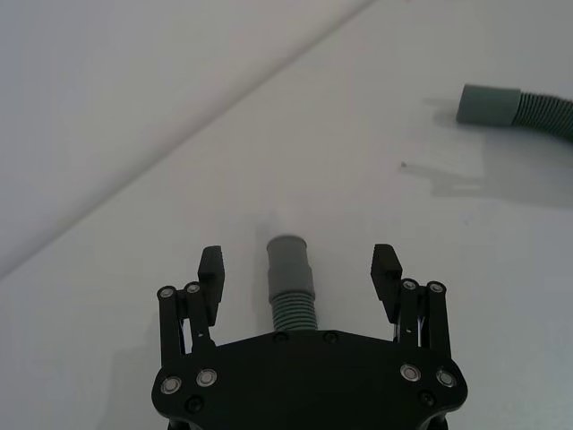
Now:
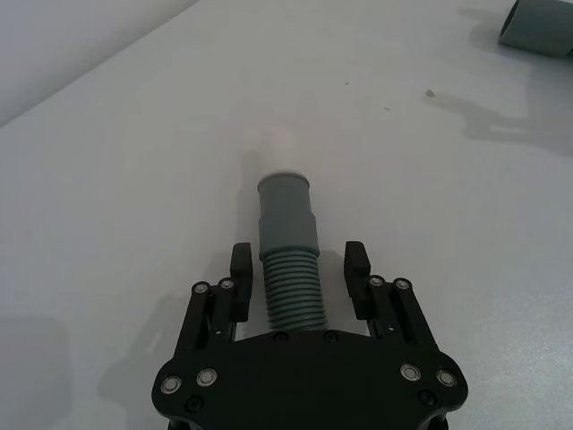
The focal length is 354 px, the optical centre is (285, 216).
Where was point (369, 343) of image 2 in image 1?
on the gripper
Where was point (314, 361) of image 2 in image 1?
on the gripper
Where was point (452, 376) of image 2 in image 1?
on the gripper
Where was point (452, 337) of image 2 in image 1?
hidden
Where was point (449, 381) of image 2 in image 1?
on the gripper
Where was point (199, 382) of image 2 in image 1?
on the gripper
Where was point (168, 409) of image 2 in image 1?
on the gripper
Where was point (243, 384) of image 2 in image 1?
on the gripper
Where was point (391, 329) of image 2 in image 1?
on the gripper
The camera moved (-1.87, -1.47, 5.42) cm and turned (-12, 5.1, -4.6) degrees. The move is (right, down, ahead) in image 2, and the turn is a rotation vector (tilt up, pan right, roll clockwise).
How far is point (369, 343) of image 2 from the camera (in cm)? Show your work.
Match in image 1: it moves with the camera, so can't triangulate
Estimated depth ≈ 10.8 cm
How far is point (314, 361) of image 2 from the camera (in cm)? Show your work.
Match in image 1: it moves with the camera, so can't triangulate
Estimated depth ≈ 10.2 cm
